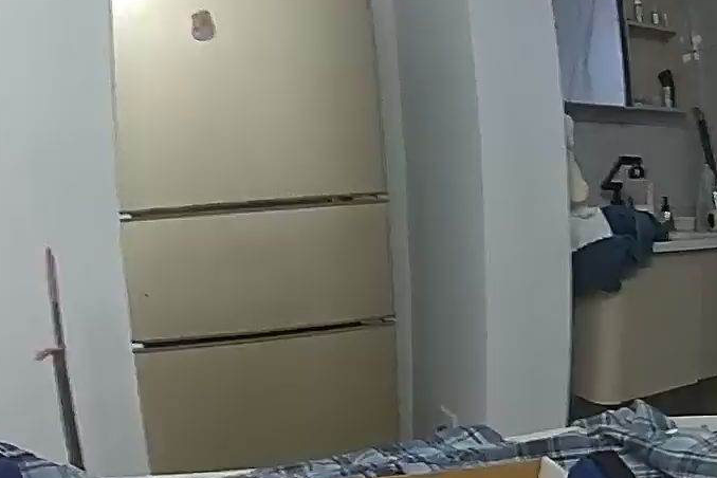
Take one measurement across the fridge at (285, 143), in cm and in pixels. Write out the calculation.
Actual size ≈ 51.3 cm
Opposite edges: (116, 155), (381, 137)
Size in pixels = sqrt((381 - 116)^2 + (155 - 137)^2) = 266 px
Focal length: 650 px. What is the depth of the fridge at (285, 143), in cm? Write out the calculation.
Distance = focal length * actual size / size in pixels = 650 * 51.3 / 266 = 125.4 cm
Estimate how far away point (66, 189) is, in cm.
161.8
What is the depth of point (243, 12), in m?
1.185
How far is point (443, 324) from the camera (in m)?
1.668
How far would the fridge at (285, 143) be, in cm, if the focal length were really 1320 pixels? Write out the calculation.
Distance = focal length * actual size / size in pixels = 1320 * 51.3 / 266 = 254.6 cm
